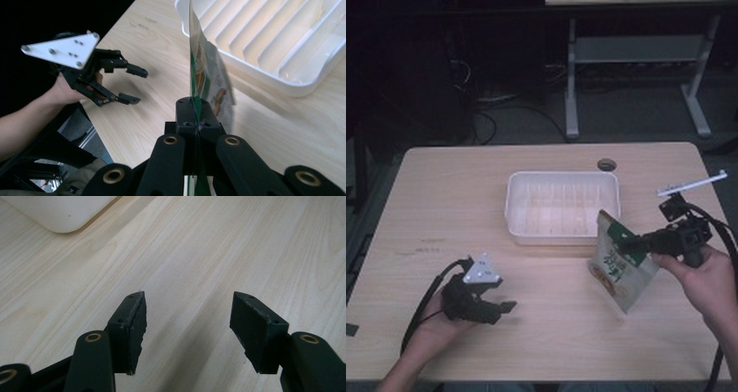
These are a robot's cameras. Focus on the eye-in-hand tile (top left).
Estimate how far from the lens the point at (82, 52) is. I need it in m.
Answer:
0.256 metres.
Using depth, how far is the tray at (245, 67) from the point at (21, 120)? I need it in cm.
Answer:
45.1 centimetres.
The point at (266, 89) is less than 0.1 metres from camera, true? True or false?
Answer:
False.
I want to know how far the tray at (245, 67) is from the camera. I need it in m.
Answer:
0.242 metres.
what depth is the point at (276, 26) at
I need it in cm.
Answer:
23.1 centimetres.
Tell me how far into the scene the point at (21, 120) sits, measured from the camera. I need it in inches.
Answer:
14.7 inches.
